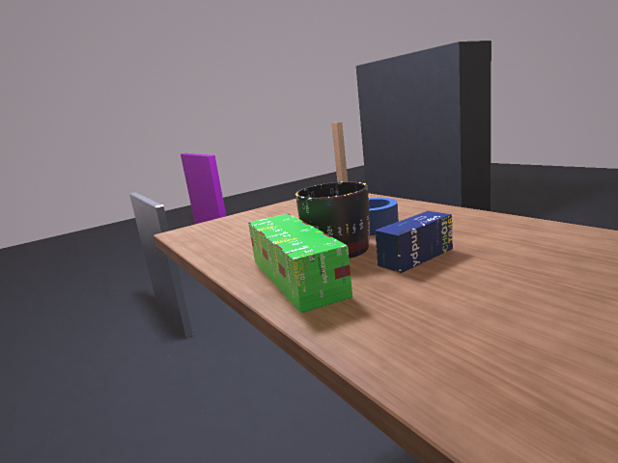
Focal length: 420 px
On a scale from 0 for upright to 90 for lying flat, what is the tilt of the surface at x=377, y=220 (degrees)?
0
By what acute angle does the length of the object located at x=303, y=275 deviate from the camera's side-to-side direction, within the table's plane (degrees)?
68
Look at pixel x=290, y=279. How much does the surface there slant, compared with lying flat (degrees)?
90
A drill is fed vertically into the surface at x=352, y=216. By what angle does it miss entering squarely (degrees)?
88
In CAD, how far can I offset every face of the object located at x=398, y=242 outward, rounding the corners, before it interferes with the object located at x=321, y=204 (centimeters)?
5
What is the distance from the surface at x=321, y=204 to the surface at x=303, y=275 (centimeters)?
17
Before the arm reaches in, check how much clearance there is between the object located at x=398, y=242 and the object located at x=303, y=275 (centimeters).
8
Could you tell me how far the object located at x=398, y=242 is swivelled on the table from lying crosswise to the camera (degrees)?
37
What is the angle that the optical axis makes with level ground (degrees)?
17
